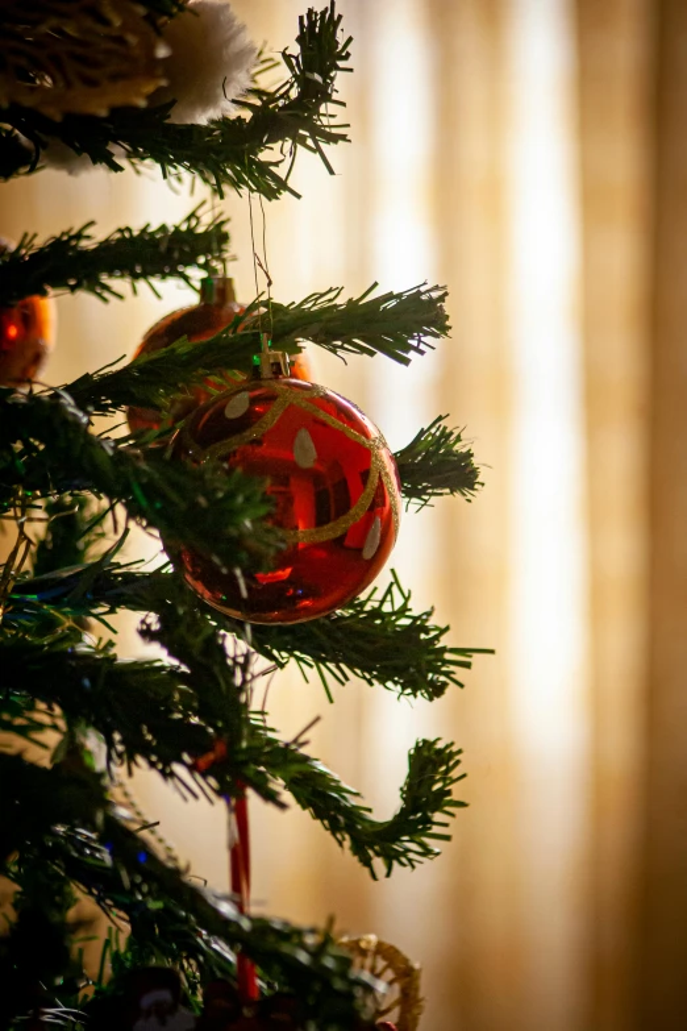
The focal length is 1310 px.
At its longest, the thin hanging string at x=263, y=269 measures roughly 4.5 centimeters.
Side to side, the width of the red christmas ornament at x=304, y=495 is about 6.5 centimeters.
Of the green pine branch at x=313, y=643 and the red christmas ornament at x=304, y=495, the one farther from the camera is the green pine branch.
